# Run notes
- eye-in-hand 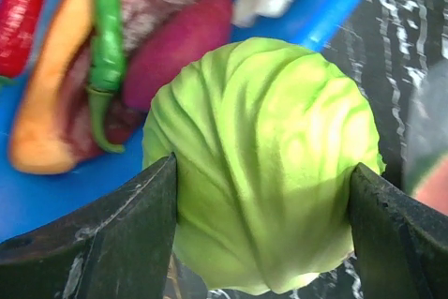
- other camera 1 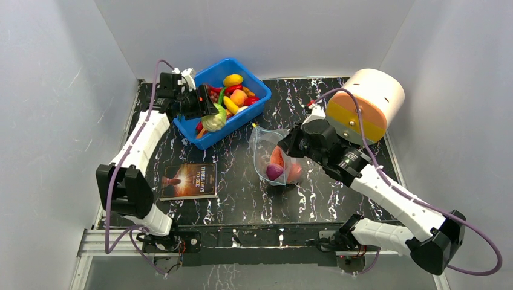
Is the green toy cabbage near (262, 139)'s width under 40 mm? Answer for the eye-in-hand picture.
No
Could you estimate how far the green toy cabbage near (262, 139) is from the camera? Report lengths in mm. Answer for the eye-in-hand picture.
~122 mm
